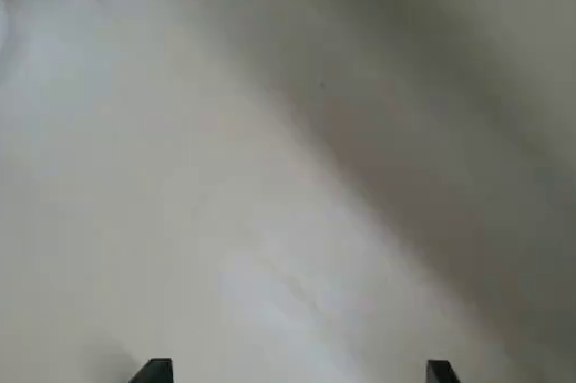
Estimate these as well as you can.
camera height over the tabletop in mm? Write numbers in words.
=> Four hundred eighty millimetres.
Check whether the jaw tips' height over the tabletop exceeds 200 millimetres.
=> Yep.
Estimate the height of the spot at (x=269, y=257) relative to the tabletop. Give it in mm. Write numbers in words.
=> Zero millimetres.
